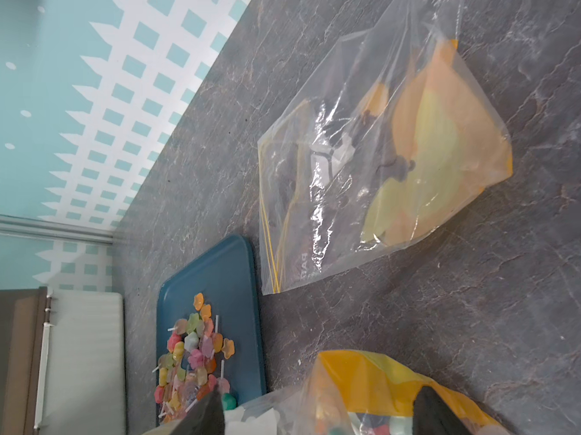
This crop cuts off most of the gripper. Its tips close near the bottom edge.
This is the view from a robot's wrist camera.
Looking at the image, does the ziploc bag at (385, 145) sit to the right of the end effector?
yes

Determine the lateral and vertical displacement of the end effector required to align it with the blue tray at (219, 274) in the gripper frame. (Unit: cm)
left by 12.9; down by 11.1

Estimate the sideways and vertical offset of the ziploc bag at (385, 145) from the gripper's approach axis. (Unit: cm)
right by 5.6; up by 5.3

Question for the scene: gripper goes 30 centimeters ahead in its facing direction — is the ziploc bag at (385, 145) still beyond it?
no

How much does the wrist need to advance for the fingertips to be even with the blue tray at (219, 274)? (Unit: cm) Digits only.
26.7

